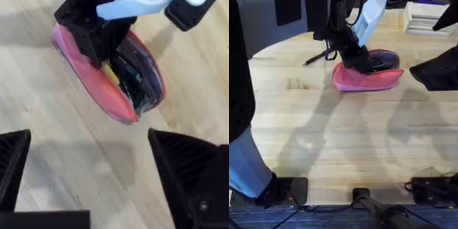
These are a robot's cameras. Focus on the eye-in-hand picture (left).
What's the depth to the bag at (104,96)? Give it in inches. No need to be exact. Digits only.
17
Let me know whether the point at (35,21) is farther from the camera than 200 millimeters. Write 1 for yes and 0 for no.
1
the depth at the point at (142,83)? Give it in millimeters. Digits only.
444
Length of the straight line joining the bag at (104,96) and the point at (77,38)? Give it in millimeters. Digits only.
113
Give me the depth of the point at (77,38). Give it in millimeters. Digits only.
338
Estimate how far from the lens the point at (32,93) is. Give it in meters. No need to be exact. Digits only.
0.46
